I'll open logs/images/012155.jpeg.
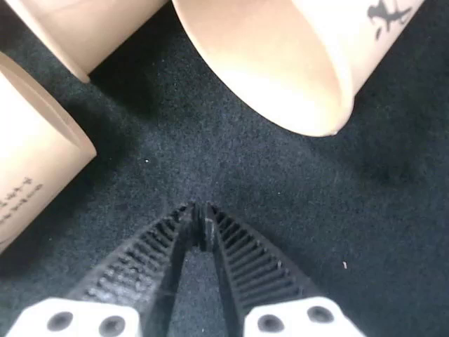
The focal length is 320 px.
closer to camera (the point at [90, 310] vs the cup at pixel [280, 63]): point at [90, 310]
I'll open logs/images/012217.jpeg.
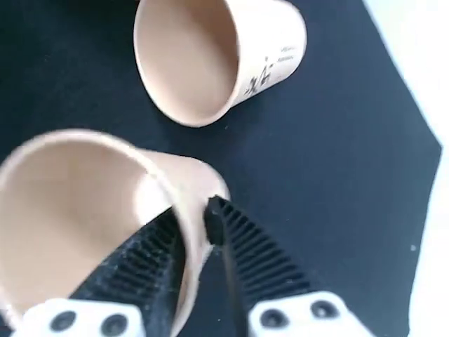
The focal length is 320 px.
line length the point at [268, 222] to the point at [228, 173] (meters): 0.057
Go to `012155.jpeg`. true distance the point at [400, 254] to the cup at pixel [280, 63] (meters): 0.088
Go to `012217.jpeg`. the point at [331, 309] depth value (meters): 0.081
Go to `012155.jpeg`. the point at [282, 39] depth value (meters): 0.133
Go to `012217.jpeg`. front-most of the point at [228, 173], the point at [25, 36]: point at [25, 36]
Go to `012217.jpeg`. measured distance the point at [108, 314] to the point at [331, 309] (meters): 0.055
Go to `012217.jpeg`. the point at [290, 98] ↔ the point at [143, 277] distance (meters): 0.213
